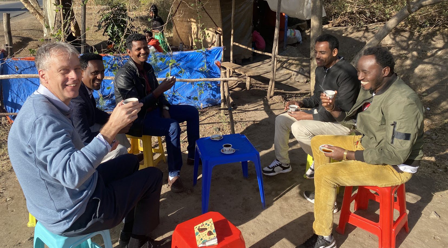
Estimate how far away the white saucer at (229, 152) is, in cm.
294.9
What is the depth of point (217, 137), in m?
3.305
